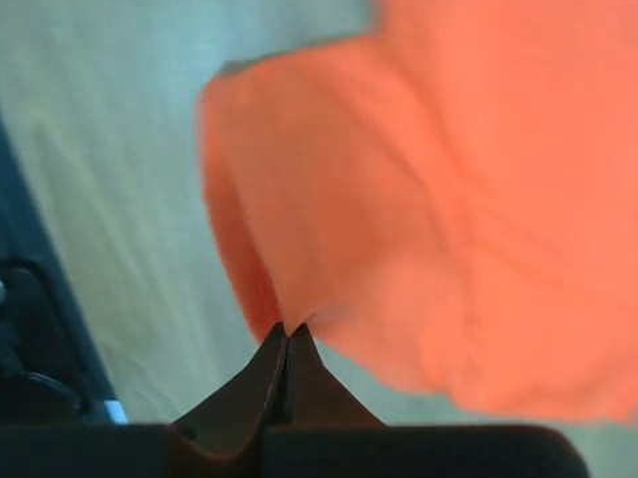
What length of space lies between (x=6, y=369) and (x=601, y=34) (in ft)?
1.13

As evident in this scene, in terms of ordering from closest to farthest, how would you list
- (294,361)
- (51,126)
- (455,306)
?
(294,361) < (51,126) < (455,306)

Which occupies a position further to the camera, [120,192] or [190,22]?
[120,192]

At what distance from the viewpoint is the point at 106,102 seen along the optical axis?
232 mm

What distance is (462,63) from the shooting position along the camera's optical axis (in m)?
0.21

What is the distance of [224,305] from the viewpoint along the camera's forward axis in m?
0.29

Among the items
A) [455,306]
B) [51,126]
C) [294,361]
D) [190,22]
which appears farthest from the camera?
[455,306]

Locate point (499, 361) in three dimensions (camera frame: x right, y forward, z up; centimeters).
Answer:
(9.8, 28.3, -6.6)

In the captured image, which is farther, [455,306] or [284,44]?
[455,306]

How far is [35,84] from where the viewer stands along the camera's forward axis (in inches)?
9.00

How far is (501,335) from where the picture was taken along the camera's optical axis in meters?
0.28

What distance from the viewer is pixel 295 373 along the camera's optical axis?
10.4 centimetres

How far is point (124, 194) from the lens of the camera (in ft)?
0.83

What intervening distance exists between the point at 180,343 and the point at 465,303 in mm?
162

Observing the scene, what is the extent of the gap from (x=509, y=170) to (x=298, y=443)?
0.22m

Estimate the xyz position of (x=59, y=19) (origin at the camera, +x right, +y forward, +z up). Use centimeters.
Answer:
(-10.5, 21.4, 8.9)

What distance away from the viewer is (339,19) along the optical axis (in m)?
0.21

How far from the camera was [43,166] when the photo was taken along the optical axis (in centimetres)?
24.9

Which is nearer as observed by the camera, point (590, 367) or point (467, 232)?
point (467, 232)

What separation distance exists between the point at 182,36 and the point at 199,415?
177mm

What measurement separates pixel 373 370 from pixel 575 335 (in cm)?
10.8

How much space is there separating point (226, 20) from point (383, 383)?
0.662 feet

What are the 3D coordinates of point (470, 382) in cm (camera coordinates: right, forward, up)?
(8.4, 29.0, -8.0)
